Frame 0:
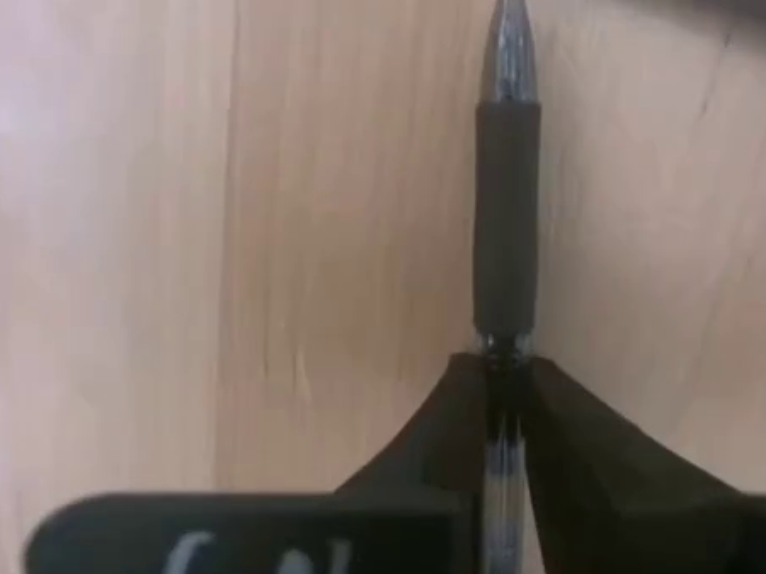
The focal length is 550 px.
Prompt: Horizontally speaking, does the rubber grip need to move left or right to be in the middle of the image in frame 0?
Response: Left.

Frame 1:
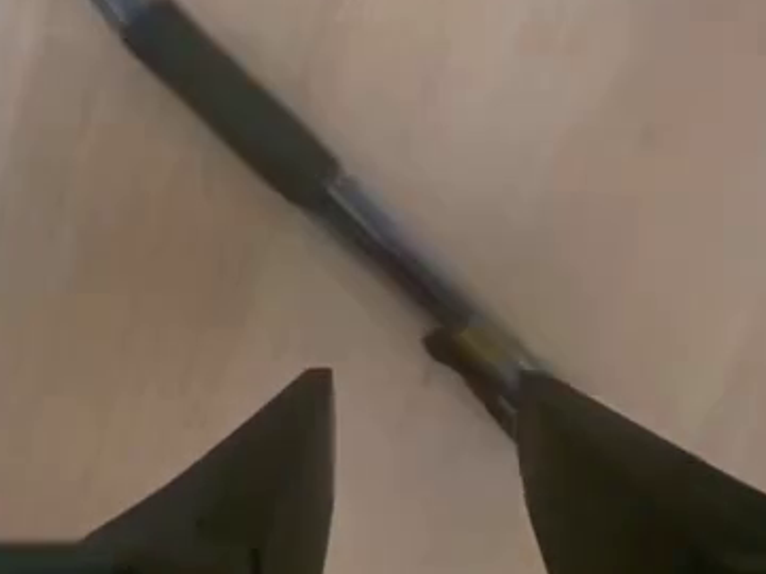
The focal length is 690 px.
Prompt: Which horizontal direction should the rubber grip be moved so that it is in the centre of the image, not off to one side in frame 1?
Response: Right.

